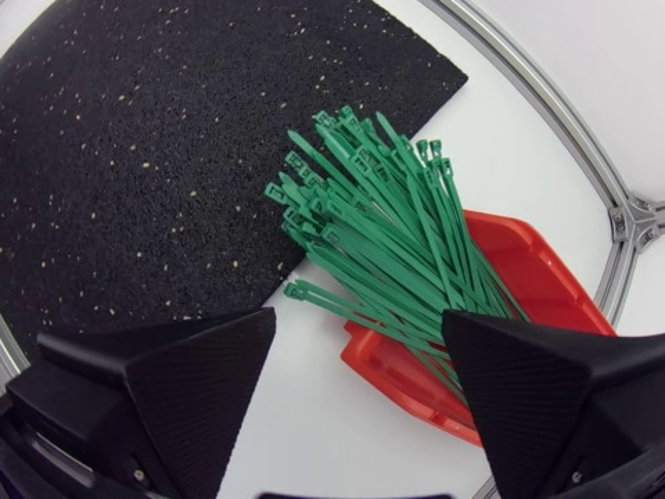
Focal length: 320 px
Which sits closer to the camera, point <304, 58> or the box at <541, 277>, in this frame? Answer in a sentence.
Point <304, 58> and the box at <541, 277> differ in depth, and the closer of them is the box at <541, 277>.

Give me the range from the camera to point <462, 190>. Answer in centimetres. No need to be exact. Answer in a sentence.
Point <462, 190> appears at a camera distance of 31 cm.

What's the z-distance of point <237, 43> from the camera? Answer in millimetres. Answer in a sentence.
From the viewpoint of this photo, point <237, 43> is 270 mm away.

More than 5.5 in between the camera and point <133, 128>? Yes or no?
Yes

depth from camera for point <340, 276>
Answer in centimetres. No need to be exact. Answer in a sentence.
Point <340, 276> is at a depth of 19 cm.

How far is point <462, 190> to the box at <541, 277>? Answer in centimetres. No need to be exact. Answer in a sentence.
The straight-line distance between point <462, 190> and the box at <541, 277> is 14 cm.

